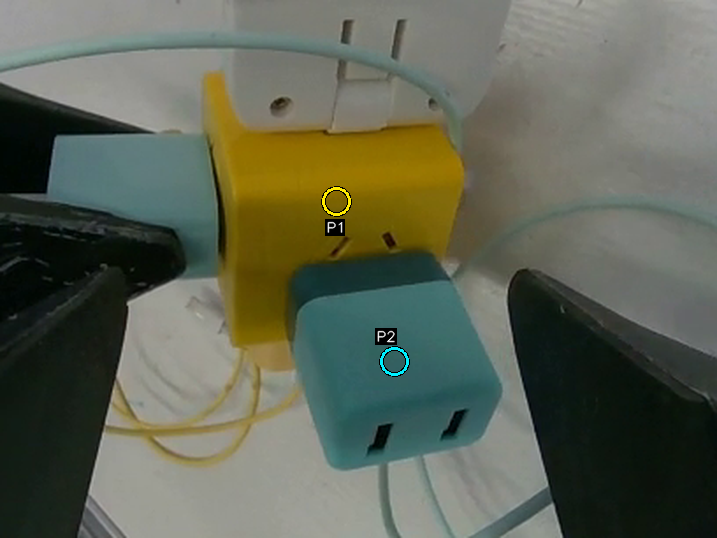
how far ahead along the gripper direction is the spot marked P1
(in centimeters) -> 2.2 cm.
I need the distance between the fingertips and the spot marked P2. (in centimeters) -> 2.4 cm.
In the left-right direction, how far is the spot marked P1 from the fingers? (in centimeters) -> Right by 0.4 cm.
